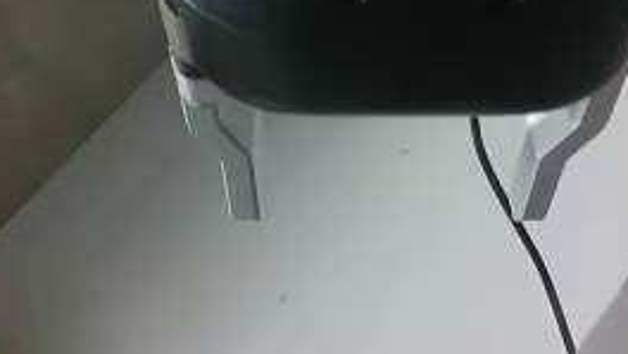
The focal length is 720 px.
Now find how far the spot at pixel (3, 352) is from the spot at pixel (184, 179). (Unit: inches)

Somewhere around 23.0 in.

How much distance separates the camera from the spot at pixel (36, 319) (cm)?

It's 175.0 cm away.

